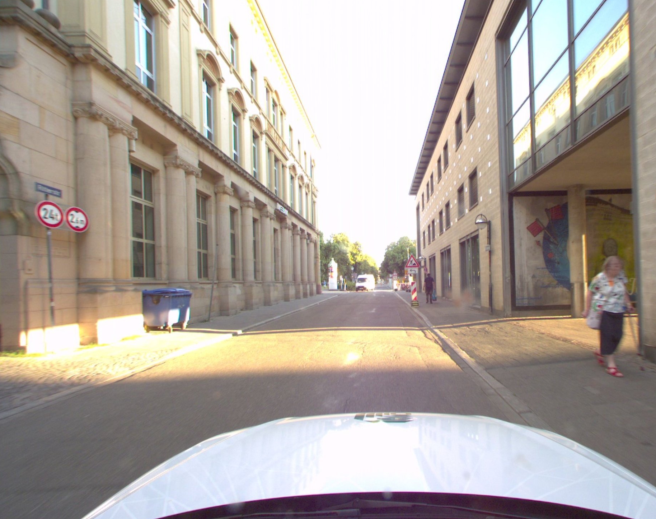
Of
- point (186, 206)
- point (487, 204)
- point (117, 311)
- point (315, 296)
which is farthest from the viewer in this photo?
point (315, 296)

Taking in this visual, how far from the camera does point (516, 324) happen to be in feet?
31.0

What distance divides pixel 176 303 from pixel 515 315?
1092cm

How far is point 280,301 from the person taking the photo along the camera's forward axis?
84.8ft

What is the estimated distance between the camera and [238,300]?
18778 mm

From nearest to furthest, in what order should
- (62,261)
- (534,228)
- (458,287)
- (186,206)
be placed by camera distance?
(62,261) → (534,228) → (186,206) → (458,287)

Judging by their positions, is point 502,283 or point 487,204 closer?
point 502,283

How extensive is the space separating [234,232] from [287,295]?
8.63 metres

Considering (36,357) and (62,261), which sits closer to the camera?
(36,357)

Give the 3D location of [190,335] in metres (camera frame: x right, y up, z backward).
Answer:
(-4.12, -2.32, -11.27)

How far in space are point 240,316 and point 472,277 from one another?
1090cm

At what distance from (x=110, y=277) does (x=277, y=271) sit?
1685 centimetres

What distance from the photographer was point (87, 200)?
978 centimetres

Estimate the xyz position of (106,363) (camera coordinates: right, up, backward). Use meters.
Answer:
(-4.50, -2.15, -7.83)

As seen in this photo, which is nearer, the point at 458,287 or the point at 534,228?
the point at 534,228

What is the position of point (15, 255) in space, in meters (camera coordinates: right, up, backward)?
(-6.50, 0.05, -8.44)

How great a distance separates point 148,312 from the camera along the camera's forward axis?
1147 cm

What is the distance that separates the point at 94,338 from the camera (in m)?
9.42

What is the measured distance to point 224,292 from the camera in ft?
54.8

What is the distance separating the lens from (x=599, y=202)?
1065 centimetres

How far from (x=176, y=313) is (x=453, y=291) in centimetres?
1424

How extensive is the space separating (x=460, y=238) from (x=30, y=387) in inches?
647

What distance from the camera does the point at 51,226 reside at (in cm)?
881
